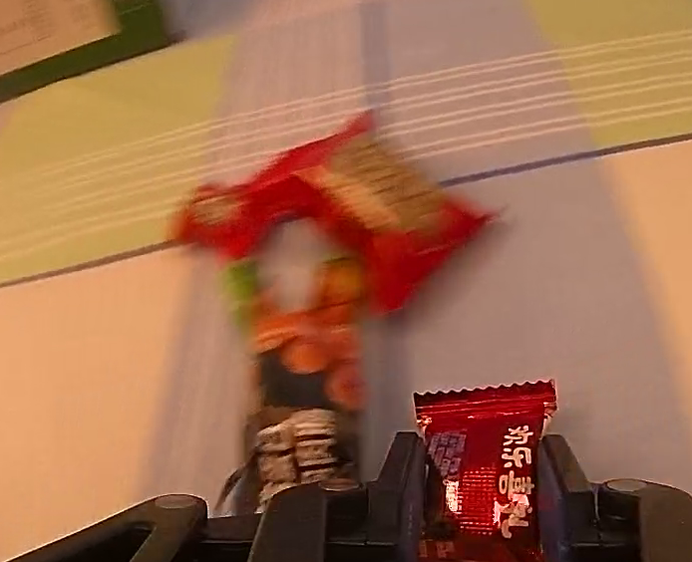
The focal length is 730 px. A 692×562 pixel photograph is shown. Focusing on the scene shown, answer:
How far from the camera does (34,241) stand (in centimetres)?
30.3

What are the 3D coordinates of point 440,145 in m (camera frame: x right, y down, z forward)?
(0.034, -0.050, 0.272)

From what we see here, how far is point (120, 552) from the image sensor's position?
0.280 feet

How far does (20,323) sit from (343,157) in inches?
5.56

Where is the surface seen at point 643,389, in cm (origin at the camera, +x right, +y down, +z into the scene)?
(7.4, 2.8, 17.7)

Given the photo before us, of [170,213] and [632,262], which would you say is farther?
[170,213]

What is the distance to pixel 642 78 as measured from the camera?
271mm

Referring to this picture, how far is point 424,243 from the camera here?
0.216 m

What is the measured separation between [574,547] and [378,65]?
0.897 feet

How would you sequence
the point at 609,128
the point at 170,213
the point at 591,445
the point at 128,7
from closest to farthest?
the point at 591,445
the point at 609,128
the point at 170,213
the point at 128,7

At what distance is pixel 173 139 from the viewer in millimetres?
329

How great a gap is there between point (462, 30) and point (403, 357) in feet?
0.626

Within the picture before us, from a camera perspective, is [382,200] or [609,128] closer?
[382,200]

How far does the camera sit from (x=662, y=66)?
10.84 inches

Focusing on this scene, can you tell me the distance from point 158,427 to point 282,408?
7.4 centimetres

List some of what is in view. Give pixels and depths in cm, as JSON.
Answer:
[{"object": "bar", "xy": [304, 384], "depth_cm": 16.5}, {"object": "red candy", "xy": [489, 498], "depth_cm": 13.4}]

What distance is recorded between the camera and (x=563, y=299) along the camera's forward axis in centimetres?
20.5

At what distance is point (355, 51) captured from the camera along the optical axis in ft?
1.130
